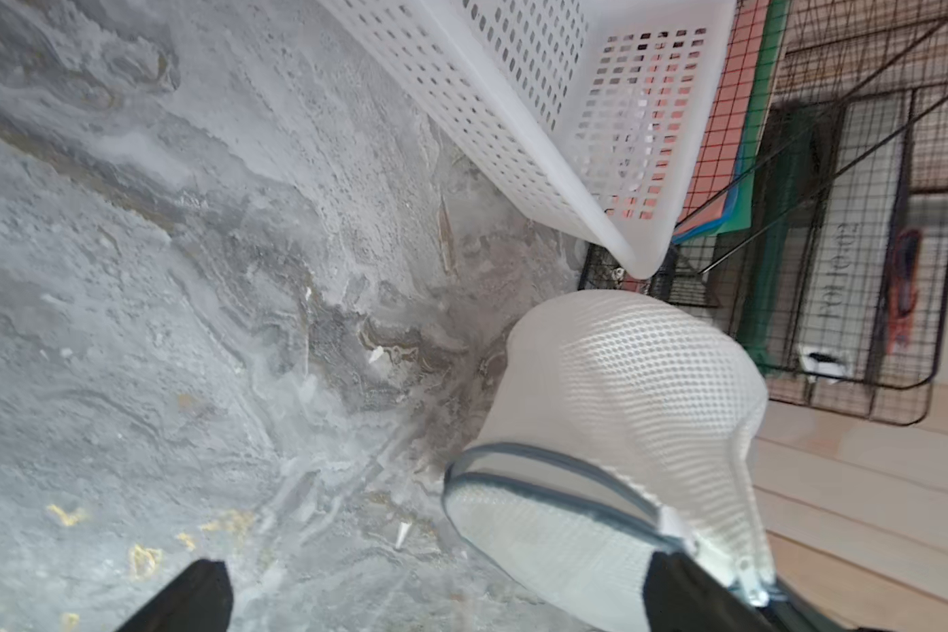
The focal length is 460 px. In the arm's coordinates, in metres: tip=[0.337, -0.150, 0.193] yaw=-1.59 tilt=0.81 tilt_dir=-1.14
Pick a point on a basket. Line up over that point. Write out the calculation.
Basket: at (543, 11)
Going straight down, the gripper lands at: (186, 383)
Gap right in the picture ≈ 0.264 m
Gap up in the picture ≈ 0.228 m
Picture right, in the arm's axes = (cos(yaw), sin(yaw)) = (cos(-1.59), sin(-1.59)) = (-0.019, -1.000)
Picture up, in the arm's axes = (-sin(yaw), cos(yaw)) = (1.000, -0.019)
Move = gap right · picture right + gap up · picture up = 0.264 · (-0.019, -1.000) + 0.228 · (1.000, -0.019) = (0.223, -0.268) m
Goal = tip + move = (0.337, -0.150) + (0.223, -0.268) = (0.560, -0.418) m
Length of the move = √(0.223² + (-0.268)²) = 0.349 m
Lined up before the move (within 0.02 m)? 0.349 ≥ 0.02, so no
